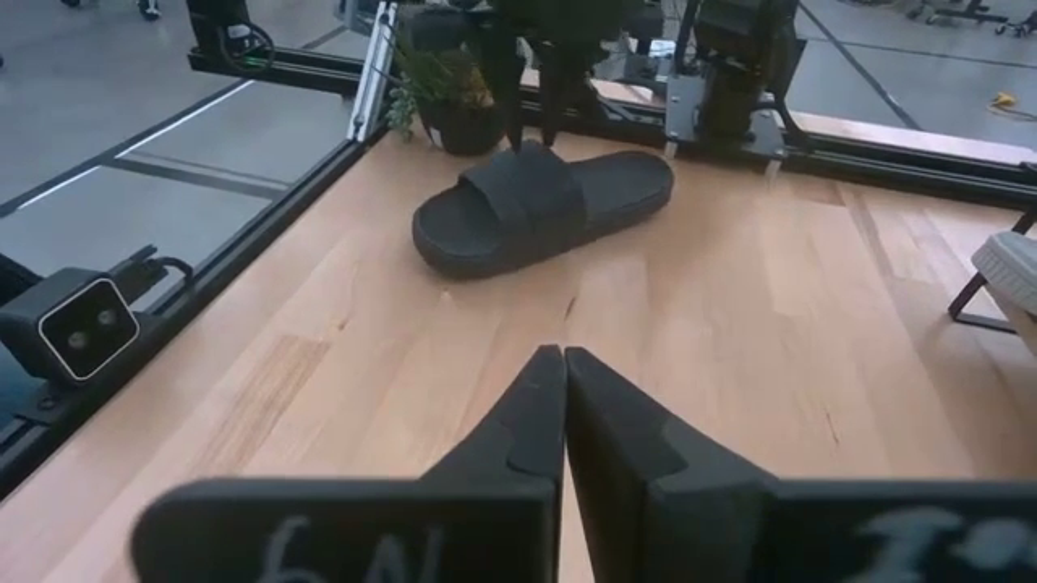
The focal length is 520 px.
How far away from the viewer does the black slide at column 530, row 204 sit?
14.6 in

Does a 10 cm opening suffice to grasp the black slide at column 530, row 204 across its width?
yes

